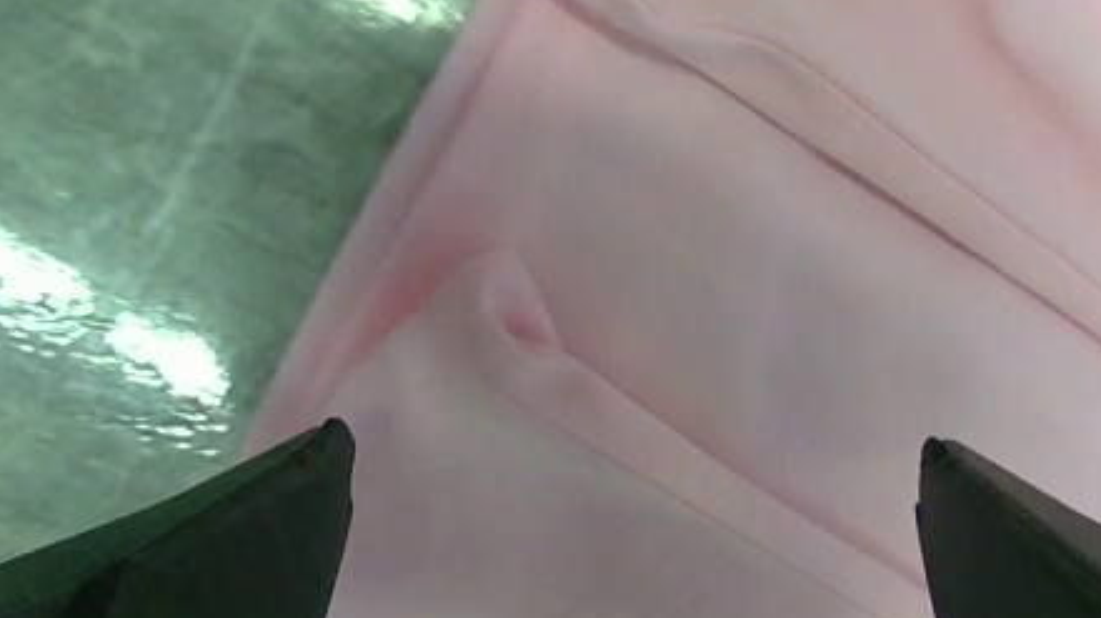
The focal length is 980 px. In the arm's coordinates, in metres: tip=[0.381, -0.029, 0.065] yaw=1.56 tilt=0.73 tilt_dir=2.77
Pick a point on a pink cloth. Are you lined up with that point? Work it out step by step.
Pink cloth: pixel (912, 83)
Going straight down, the gripper lands at: (565, 375)
Offset right in the image ≈ 0.072 m
Offset up in the image ≈ 0.059 m
Image right, in the arm's axes = (cos(yaw), sin(yaw)) = (cos(1.56), sin(1.56)) = (0.011, 1.000)
Image up, in the arm's axes = (-sin(yaw), cos(yaw)) = (-1.000, 0.011)
Move = offset right × image right + offset up × image up = 0.072 × (0.011, 1.000) + 0.059 × (-1.000, 0.011) = (-0.058, 0.073) m
Target = tip + move = (0.381, -0.029) + (-0.058, 0.073) = (0.323, 0.044) m
Distance to move = √((-0.058)² + 0.073²) = 0.093 m
Lined up (within 0.02 m)? 0.093 ≥ 0.02, so no
